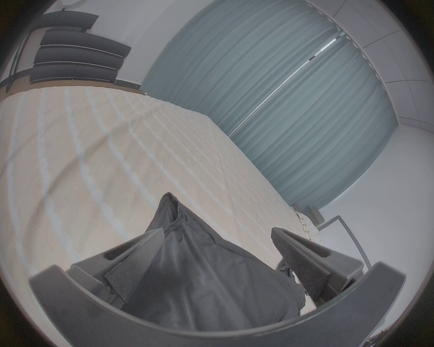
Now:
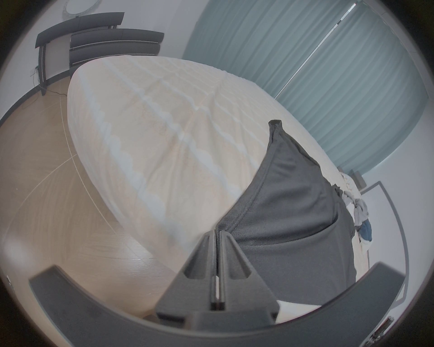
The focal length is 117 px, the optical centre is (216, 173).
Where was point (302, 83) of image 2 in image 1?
[261, 119]
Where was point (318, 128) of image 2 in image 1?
[275, 165]
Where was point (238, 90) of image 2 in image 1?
[152, 139]
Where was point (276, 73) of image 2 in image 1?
[236, 107]
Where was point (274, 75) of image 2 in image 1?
[234, 109]
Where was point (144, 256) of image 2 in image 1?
out of view
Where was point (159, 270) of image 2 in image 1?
out of view
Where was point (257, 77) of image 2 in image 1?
[216, 110]
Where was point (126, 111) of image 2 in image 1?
out of view
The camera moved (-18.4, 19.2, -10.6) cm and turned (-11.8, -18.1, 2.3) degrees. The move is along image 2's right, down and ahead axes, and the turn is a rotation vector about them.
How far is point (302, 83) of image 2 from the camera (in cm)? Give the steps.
Match in image 1: (261, 119)
Lens distortion: too large to triangulate
Depth by eye ≈ 94.7 cm
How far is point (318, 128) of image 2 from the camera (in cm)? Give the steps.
Match in image 1: (275, 165)
Lens distortion: too large to triangulate
Depth by eye ≈ 109.9 cm
